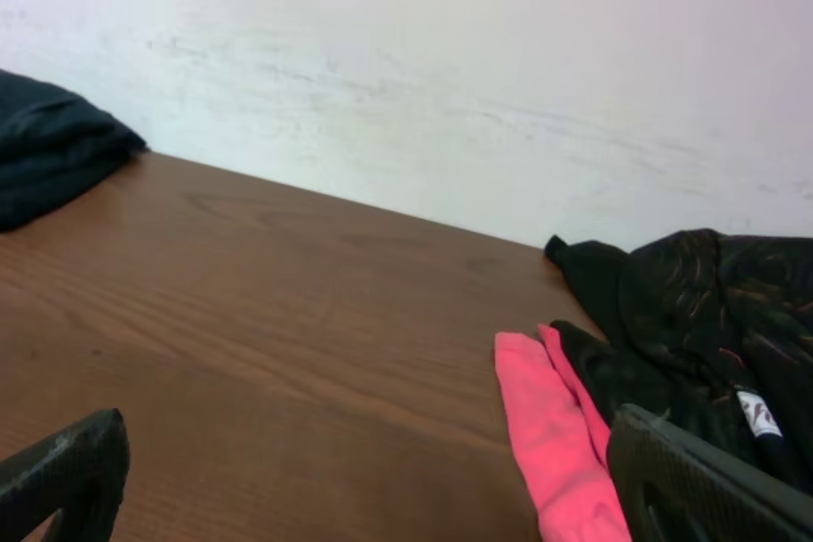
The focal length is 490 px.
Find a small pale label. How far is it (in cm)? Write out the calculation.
Position in the image: (762, 422)
Opposite edges: (746, 391), (767, 433)
Apparent span = √((767 - 746)² + (433 - 391)²) = 47 px
Real span ≈ 3.2 cm
Distance = focal length · real span / apparent span = 490 · 3.2 / 47 = 33.4 cm
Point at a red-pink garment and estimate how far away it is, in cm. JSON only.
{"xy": [565, 473], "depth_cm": 30.0}
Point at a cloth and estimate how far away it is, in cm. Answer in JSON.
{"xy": [2, 145], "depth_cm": 46.3}
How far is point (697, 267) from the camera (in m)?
0.52
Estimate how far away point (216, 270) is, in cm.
45.0
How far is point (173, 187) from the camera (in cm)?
58.5
